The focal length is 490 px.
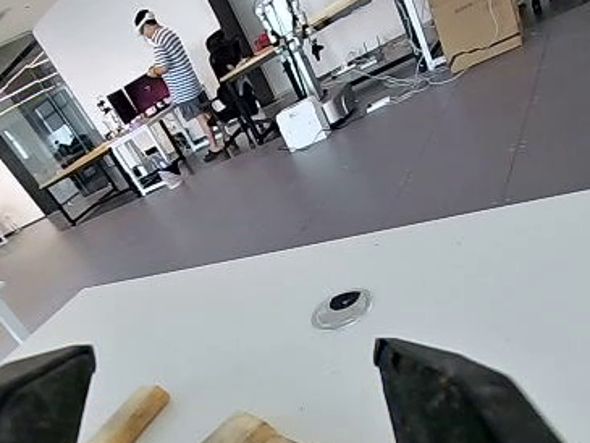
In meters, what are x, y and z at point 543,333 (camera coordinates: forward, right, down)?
(0.323, 0.159, 0.073)

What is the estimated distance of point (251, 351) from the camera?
0.462 m

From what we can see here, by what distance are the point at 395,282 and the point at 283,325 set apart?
0.376 feet

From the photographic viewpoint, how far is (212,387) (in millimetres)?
442

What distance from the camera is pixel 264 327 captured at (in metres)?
0.489

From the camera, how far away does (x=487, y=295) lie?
14.99 inches

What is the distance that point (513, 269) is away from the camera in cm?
39.3

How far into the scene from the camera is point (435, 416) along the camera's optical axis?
7.4cm

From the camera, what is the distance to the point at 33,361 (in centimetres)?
8.2

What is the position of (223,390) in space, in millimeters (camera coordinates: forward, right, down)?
(429, -65, 155)

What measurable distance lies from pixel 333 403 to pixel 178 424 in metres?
0.156

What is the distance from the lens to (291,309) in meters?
0.494

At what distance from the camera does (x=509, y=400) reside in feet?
0.218

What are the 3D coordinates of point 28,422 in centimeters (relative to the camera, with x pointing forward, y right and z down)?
(6.7, -4.0, 3.0)
